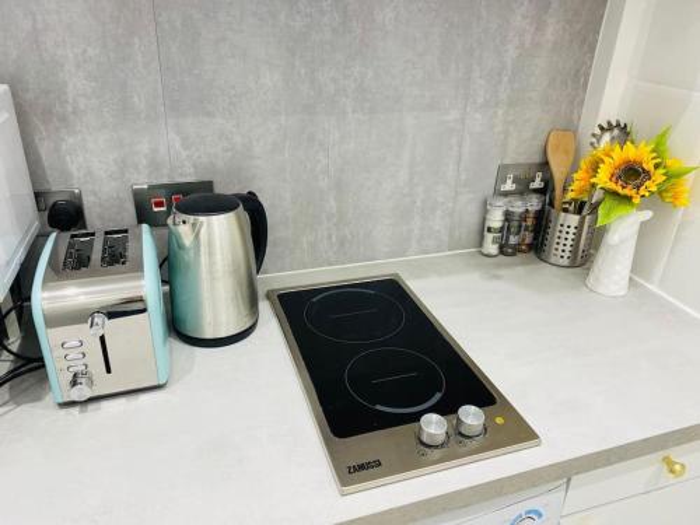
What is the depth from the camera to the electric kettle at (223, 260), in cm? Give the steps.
Edge pixels: (214, 192), (214, 347)
Physical span across the view ≈ 26.4 cm
Apparent span = 347 − 192 = 155 px
Focal length ≈ 540 px
Distance = focal length × physical span ÷ apparent span = 540 × 26.4 ÷ 155 = 92.0 cm
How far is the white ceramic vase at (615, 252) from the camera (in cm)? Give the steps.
Edge pixels: (635, 210), (607, 296)
Physical span across the view ≈ 19.3 cm
Apparent span = √((635 − 607)² + (296 − 210)²) = 90 px
Distance = focal length × physical span ÷ apparent span = 540 × 19.3 ÷ 90 = 115.8 cm
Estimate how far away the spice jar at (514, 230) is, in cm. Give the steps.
Edge pixels: (516, 197), (510, 256)
Physical span across the view ≈ 14.4 cm
Apparent span = √((516 − 510)² + (256 − 197)²) = 59 px
Distance = focal length × physical span ÷ apparent span = 540 × 14.4 ÷ 59 = 131.8 cm
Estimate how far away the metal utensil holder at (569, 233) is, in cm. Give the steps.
Edge pixels: (571, 213), (560, 267)
Physical span across the view ≈ 13.1 cm
Apparent span = √((571 − 560)² + (267 − 213)²) = 55 px
Distance = focal length × physical span ÷ apparent span = 540 × 13.1 ÷ 55 = 128.6 cm
